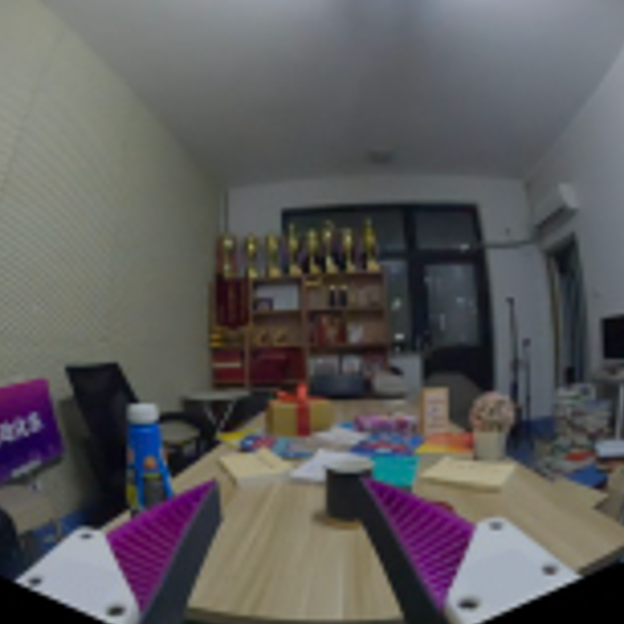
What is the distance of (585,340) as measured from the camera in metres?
3.016

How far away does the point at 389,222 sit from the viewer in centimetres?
408.8

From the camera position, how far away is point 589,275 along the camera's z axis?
262.2 centimetres

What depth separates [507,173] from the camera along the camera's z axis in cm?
370.6

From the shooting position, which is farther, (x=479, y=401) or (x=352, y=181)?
(x=352, y=181)

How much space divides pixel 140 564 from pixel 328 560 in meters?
0.415

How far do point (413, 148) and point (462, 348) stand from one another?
2.293 meters

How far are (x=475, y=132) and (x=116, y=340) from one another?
3613 mm

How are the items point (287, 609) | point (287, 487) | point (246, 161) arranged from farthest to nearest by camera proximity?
1. point (246, 161)
2. point (287, 487)
3. point (287, 609)

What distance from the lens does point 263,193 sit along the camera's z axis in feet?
13.835

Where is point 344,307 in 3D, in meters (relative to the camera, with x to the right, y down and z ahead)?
(0.340, -0.047, 3.703)

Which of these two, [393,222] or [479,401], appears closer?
[479,401]

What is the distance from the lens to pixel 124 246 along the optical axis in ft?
7.320

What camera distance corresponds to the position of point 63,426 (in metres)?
1.516

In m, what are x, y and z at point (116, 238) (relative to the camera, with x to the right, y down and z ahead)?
(-1.318, -0.529, 2.132)

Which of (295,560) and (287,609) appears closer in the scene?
(287,609)

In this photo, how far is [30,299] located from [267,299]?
265.2cm

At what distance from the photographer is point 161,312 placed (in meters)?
2.739

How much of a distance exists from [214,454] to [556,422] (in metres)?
2.476

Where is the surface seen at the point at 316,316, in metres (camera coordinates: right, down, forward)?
(0.044, 0.040, 3.771)

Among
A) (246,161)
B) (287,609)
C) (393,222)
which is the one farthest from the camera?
(393,222)

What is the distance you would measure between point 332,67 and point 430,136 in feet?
4.610

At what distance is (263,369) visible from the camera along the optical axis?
3754 mm
